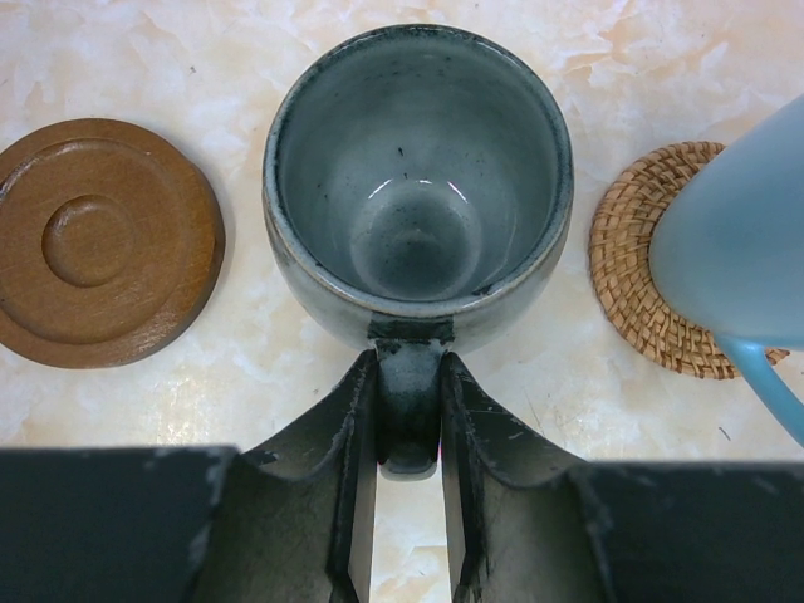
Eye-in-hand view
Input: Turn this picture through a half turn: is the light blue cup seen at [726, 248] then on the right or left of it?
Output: left
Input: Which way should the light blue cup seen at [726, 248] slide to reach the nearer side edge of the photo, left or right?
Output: right
